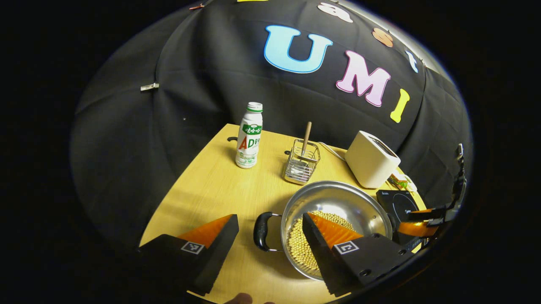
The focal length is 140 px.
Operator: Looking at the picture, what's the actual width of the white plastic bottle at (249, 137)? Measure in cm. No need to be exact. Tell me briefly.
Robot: The true width of the white plastic bottle at (249, 137) is 5cm.
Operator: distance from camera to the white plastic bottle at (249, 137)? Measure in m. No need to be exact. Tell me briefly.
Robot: In this image, the depth of the white plastic bottle at (249, 137) is roughly 0.32m.
